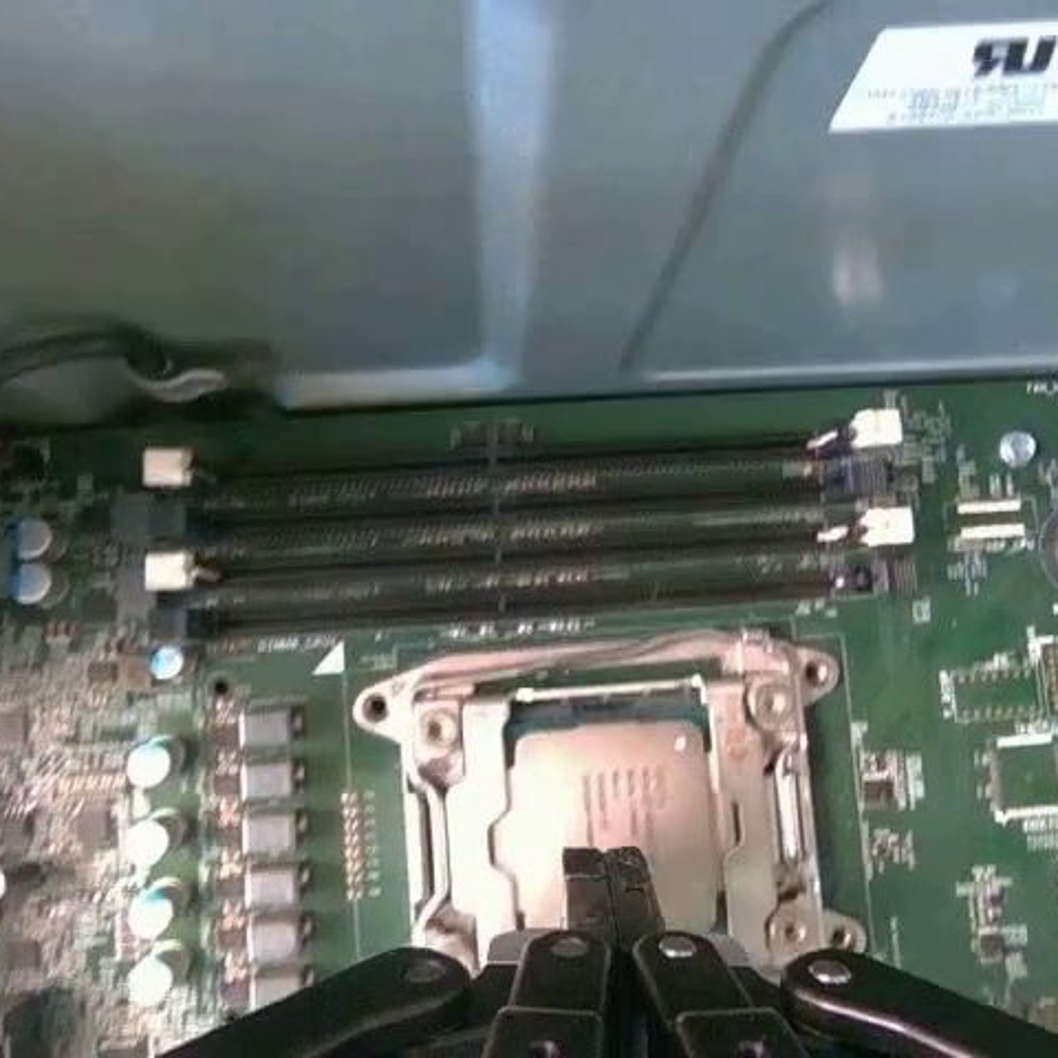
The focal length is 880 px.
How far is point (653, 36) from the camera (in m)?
0.080
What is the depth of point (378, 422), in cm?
18.9
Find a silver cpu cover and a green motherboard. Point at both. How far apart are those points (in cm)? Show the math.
Silver cpu cover: at (538, 750), depth ≈ 17.5 cm
Green motherboard: at (117, 640), depth ≈ 18.0 cm
Difference in the image plane ≈ 9.0 cm
Depth difference = 18.0 - 17.5 = 0.5 cm
Total distance = sqrt(difference in the image plane^2 + depth difference^2) = sqrt(9.0^2 + 0.5^2) = 9.0 cm
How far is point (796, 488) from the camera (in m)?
0.190
